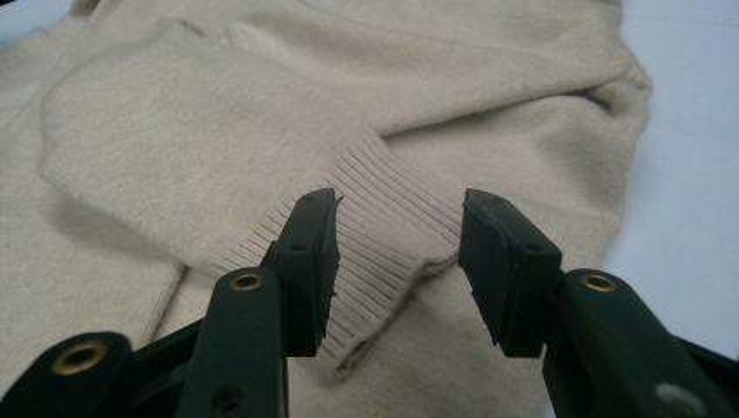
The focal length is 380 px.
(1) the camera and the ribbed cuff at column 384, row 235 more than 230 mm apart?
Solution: No
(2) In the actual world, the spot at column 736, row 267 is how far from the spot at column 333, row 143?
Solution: Around 148 mm, point to point.
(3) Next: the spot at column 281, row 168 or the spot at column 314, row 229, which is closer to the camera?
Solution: The spot at column 314, row 229 is closer.
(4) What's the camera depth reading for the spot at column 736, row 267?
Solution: Estimated at 122 mm.
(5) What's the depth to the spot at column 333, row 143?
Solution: The depth is 163 mm.
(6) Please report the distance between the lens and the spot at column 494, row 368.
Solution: I'd estimate 107 mm.
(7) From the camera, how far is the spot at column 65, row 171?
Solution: That's 159 mm.
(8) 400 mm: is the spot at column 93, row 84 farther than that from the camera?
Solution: No
